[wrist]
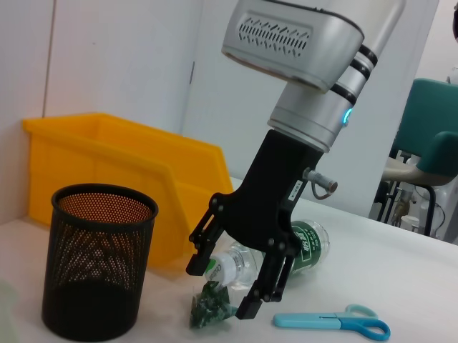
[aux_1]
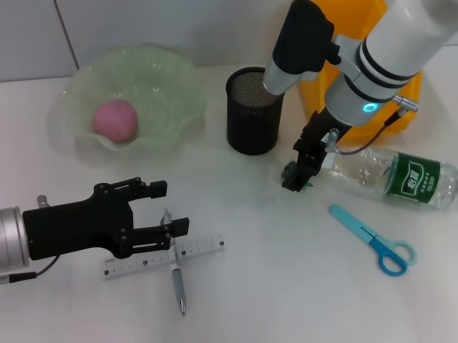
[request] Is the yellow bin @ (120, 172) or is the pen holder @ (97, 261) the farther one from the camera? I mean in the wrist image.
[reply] It's the yellow bin.
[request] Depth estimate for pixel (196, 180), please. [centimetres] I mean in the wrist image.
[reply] The camera is 56.0 cm from pixel (196, 180).
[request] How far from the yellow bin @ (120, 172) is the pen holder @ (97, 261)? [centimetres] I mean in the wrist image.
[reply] They're about 14.2 cm apart.
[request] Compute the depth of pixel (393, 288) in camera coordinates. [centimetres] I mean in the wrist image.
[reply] It's 54.4 cm away.
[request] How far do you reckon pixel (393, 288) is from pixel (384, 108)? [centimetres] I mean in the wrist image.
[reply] About 35.5 cm, straight-line.
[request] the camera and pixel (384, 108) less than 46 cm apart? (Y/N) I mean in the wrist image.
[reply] N
